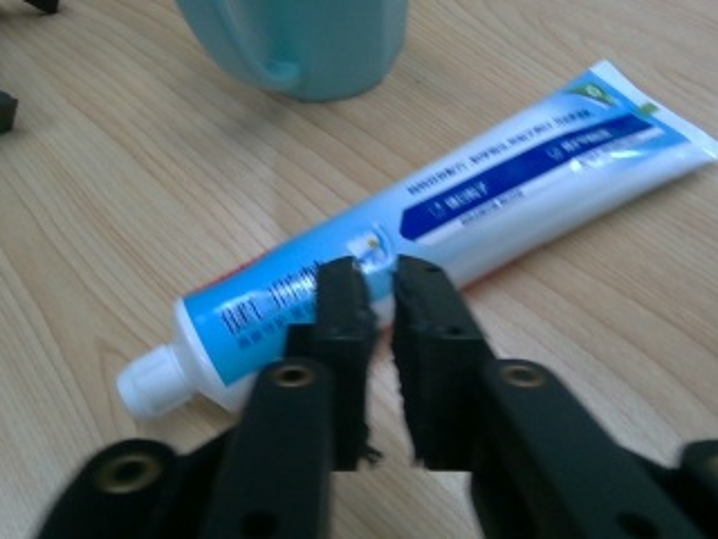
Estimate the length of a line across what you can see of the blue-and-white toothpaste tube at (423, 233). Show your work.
Real span ≈ 21.5 cm
Edge pixels: (120, 392), (665, 108)
Span in the image = √((665 − 120)² + (392 − 108)²) = 615 px
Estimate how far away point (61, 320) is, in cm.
18.2
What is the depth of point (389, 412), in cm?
15.0
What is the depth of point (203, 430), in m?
0.154
